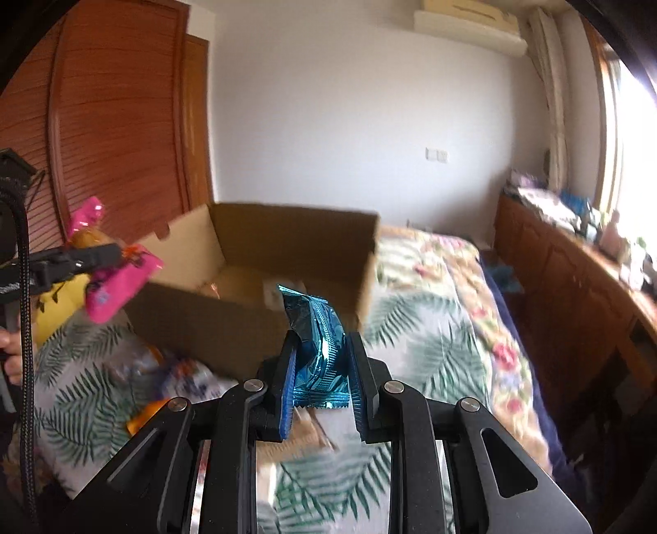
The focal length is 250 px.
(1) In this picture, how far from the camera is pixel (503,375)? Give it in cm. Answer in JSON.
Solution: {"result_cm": 51.3}
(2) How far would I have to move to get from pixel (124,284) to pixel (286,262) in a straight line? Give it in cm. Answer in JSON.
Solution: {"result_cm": 29.9}
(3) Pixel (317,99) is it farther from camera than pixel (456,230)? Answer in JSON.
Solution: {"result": false}
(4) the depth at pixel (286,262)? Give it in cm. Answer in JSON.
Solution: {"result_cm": 43.3}
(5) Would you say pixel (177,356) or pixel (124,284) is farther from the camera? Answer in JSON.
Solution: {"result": "pixel (177,356)"}
